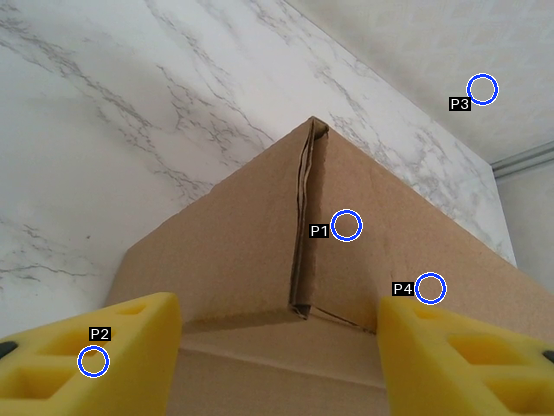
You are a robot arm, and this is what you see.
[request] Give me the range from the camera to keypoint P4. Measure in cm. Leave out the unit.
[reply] 10.7
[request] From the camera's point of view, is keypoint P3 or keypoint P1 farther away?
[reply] keypoint P3
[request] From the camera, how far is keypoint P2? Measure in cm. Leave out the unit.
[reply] 5.9
